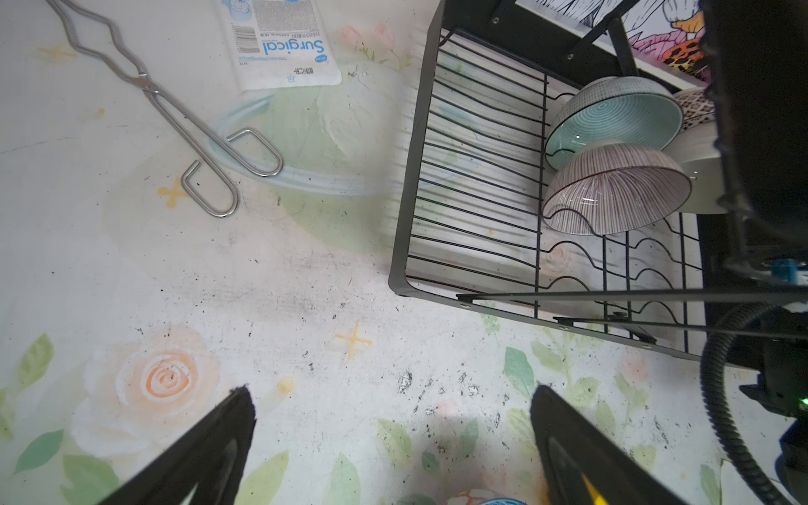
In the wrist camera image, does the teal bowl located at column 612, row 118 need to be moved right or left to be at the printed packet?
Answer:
left
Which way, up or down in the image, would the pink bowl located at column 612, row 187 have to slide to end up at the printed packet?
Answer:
up
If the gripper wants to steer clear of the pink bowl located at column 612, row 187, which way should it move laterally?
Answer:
left
